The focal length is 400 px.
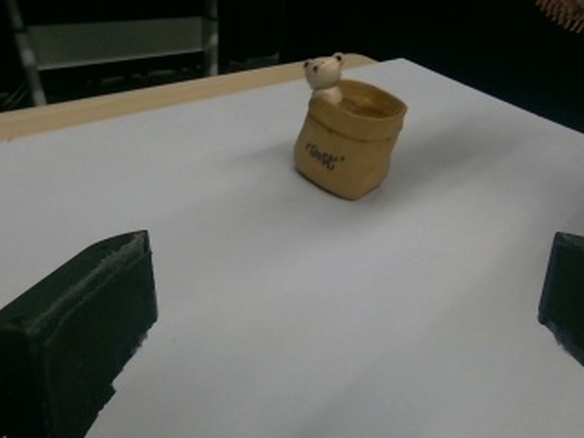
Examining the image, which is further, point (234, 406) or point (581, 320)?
point (234, 406)

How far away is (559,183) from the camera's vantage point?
0.416 metres

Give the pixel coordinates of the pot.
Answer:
[345, 139]

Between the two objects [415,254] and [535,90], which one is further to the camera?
[535,90]

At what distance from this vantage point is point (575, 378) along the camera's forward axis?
23.1cm

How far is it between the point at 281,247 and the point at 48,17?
1.644m

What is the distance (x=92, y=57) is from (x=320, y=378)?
1729 mm

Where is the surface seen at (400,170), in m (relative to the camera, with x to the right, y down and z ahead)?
(0.109, -0.048, 0.391)

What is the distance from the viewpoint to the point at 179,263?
0.861ft

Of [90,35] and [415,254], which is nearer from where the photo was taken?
[415,254]

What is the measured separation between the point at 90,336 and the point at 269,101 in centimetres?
43.8

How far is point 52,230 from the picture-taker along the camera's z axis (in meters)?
0.271

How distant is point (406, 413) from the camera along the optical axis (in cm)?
20.3

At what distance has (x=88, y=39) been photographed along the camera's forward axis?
5.015 ft

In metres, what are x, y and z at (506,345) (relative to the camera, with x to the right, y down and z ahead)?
(0.136, 0.081, 0.243)

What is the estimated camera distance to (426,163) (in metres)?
0.409

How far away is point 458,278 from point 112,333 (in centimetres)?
26.3

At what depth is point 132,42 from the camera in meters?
1.635
